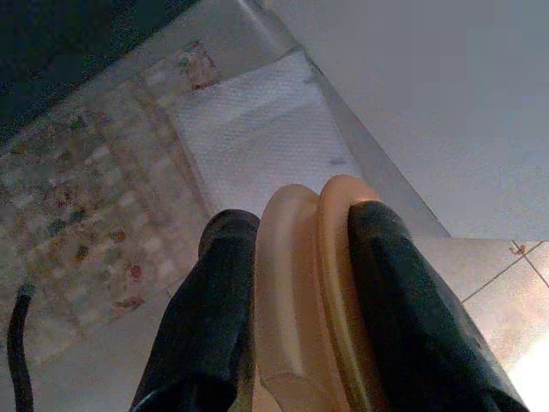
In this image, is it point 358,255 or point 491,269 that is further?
point 491,269

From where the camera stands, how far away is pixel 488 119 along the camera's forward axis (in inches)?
14.57

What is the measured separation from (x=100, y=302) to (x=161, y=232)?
6.95 inches

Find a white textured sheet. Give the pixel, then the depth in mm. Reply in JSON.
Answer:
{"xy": [258, 146], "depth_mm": 663}

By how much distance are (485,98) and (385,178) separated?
0.314m

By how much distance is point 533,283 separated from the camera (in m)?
0.648

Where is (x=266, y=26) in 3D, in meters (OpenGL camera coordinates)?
(-0.028, 0.355, -0.682)

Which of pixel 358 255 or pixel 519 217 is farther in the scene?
pixel 519 217

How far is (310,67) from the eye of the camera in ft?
2.227

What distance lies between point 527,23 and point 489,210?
28.1cm

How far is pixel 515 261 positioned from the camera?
0.650 metres

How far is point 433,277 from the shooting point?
6.4cm

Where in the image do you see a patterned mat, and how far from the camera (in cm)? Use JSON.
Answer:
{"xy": [78, 197], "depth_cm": 66.4}

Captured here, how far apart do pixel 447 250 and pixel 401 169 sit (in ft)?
0.577

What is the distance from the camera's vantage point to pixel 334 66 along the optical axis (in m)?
0.617

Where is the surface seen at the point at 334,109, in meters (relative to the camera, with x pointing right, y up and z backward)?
(0.105, 0.186, -0.671)

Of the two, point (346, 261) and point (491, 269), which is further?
point (491, 269)

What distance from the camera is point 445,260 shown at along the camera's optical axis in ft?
2.141

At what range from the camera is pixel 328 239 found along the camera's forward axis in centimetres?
7.7
